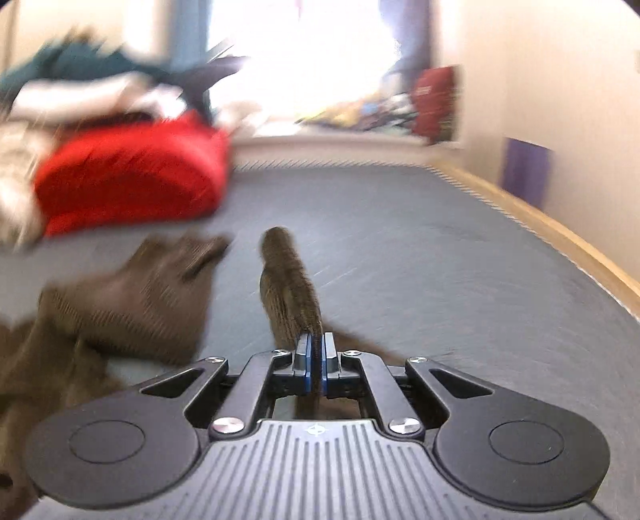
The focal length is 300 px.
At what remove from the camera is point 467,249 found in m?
0.523

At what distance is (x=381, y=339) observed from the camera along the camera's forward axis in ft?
1.083

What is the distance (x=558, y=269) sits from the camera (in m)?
0.462

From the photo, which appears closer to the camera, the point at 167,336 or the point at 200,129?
the point at 167,336

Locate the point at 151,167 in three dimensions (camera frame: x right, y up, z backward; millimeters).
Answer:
(-398, 246, -582)

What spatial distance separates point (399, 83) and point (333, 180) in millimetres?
839

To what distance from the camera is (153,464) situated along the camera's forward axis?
0.041m

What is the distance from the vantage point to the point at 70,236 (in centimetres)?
59.9

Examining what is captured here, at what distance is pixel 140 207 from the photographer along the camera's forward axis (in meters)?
0.646

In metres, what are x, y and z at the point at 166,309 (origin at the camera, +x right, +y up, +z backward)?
(-0.186, -0.044, -0.322)

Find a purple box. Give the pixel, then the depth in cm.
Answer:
(524, 168), 87.3 cm

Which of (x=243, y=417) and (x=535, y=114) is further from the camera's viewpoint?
(x=535, y=114)

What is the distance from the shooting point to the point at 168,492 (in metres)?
0.035

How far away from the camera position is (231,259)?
1.588ft

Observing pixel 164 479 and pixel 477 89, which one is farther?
pixel 477 89

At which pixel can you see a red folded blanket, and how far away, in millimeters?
(132,180), 593 millimeters

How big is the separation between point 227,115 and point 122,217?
609 millimetres

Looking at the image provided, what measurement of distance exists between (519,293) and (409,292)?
0.193 m

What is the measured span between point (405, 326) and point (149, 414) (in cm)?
32.8
